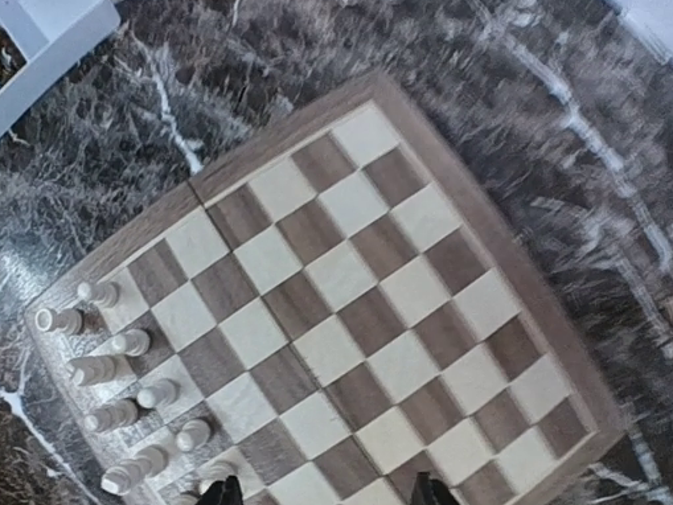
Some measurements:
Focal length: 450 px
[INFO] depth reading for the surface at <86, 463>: 250 millimeters.
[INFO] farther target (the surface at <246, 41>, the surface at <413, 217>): The surface at <246, 41>.
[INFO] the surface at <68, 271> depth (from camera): 275 millimeters.
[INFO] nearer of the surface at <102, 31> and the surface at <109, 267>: The surface at <109, 267>.
